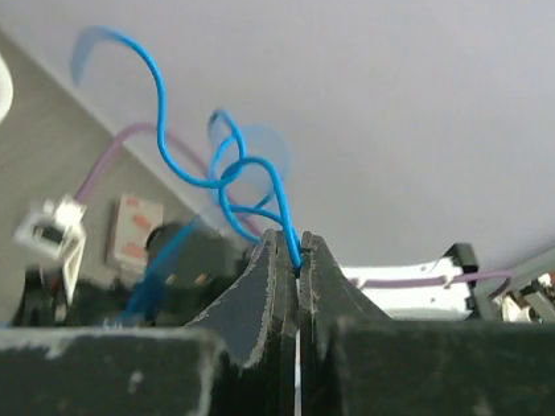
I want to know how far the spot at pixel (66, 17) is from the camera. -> 33 inches
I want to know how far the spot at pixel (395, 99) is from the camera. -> 29 inches
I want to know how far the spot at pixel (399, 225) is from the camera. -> 34 inches
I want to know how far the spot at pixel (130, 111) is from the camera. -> 35 inches
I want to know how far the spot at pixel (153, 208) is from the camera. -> 32 inches
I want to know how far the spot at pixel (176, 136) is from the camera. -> 35 inches
